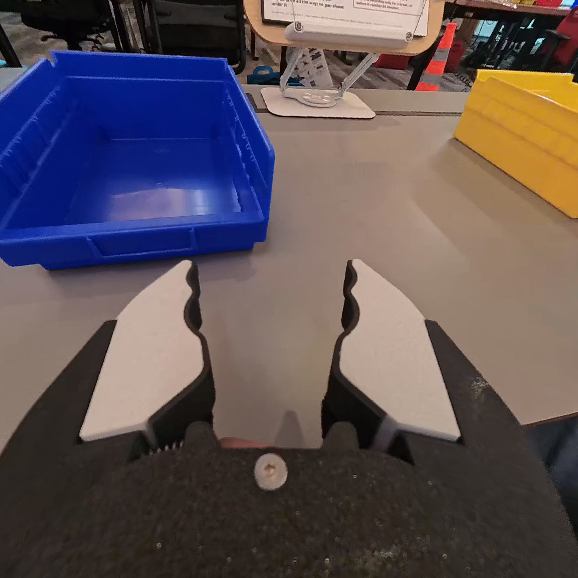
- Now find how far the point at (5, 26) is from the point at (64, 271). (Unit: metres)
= 5.326
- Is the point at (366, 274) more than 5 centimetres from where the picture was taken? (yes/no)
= yes
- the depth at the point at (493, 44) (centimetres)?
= 390.0
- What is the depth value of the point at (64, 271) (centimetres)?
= 23.3
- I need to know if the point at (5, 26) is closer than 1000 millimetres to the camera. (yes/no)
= no
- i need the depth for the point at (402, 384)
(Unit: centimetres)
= 7.1
